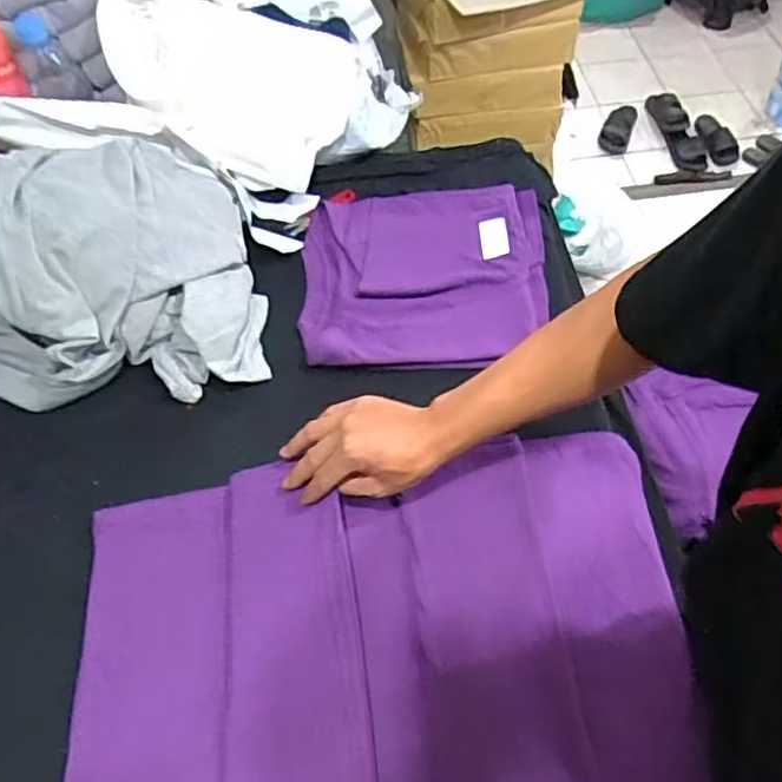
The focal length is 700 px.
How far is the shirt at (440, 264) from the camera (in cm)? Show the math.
Edge pixels: (305, 277), (546, 277)
Physical size ~ 29.4 cm
Apparent size = 546 - 305 = 241 px
Depth = focal length * physical size / apparent size = 700 * 29.4 / 241 = 85.4 cm
